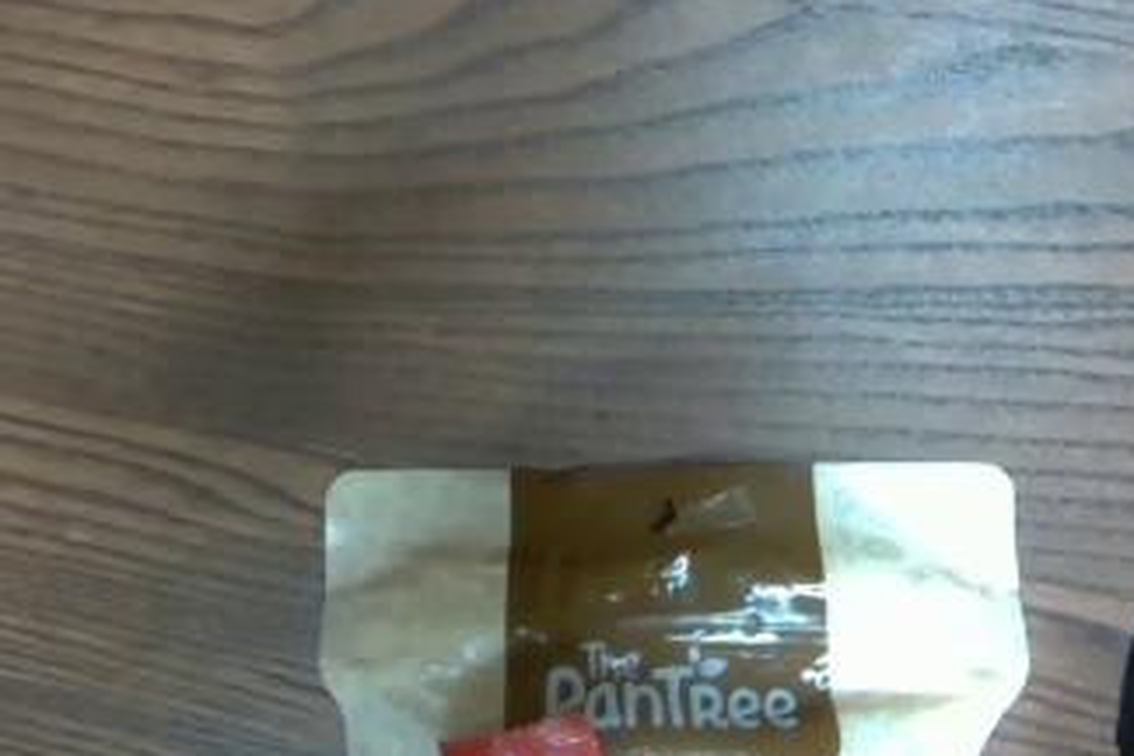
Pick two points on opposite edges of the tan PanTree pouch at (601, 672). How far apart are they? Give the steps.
Physical size ≈ 15.5 cm
Edges: (323, 672), (1023, 672)
Size in pixels = 1023 - 323 = 700 px
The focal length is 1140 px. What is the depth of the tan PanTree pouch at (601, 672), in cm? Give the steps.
Depth = focal length · physical size / size in pixels = 1140 · 15.5 / 700 = 25.2 cm
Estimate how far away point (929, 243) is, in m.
0.254
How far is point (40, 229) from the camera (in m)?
0.276
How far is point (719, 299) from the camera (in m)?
0.259
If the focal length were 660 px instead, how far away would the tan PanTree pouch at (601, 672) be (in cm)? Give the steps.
Depth = focal length · physical size / size in pixels = 660 · 15.5 / 700 = 14.6 cm
